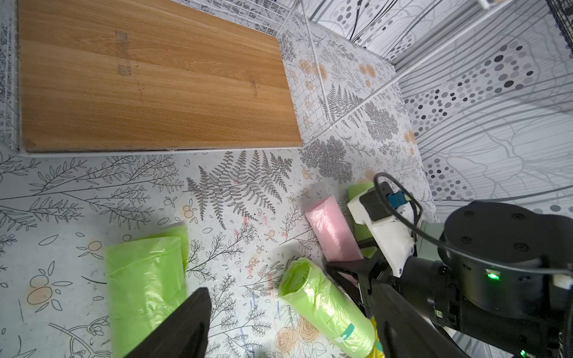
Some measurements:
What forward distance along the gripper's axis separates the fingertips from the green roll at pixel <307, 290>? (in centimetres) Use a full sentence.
For the fingertips to be even with the green roll at pixel <307, 290>, the arm must advance 9.3 centimetres.
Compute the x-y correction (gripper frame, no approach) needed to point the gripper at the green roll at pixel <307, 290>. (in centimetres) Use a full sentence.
To line the gripper up with the green roll at pixel <307, 290> in its own frame, it should move 2.0 centimetres right and 12.4 centimetres down.
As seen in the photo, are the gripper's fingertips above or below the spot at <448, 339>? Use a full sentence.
In the photo, the gripper's fingertips are above the spot at <448, 339>.
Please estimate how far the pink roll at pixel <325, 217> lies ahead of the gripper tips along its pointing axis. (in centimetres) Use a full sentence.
The approach-axis offset between the TCP and the pink roll at pixel <325, 217> is 17.5 centimetres.
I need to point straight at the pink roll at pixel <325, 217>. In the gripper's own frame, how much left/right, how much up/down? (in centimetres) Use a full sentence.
The sideways and vertical offset from the gripper's axis to the pink roll at pixel <325, 217> is 5.1 centimetres right and 8.8 centimetres down.
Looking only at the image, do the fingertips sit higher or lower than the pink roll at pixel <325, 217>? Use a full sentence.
The fingertips are lower in the image.
